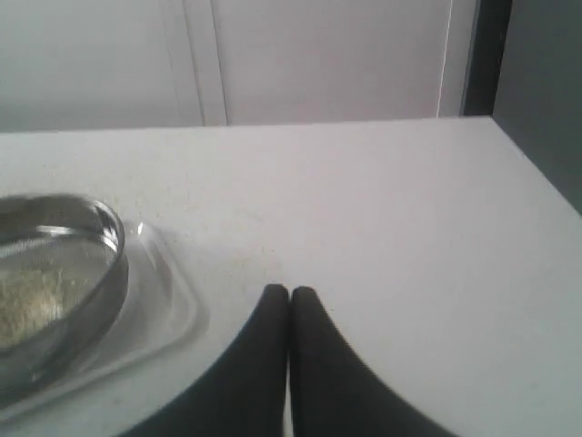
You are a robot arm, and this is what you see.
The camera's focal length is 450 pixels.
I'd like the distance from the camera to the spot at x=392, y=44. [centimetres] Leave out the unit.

90.1

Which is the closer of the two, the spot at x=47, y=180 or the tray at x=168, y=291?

tray at x=168, y=291

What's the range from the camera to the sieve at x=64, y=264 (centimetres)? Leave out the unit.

42.5

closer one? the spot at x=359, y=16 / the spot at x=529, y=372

spot at x=529, y=372

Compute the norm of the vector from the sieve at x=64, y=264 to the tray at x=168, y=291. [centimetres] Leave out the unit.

11.0

